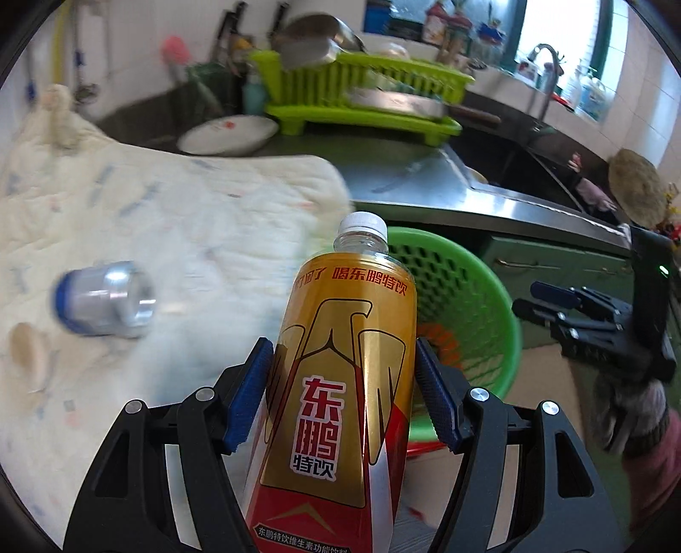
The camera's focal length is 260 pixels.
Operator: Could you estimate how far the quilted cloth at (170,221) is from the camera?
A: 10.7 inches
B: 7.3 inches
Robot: A
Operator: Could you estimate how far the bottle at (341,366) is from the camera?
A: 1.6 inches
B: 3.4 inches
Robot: B
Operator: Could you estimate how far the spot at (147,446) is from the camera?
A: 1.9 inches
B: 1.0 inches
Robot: A
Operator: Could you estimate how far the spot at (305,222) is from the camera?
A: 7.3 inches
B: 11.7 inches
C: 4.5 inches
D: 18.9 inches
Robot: B
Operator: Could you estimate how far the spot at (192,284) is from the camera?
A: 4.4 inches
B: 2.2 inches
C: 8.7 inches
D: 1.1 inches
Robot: C
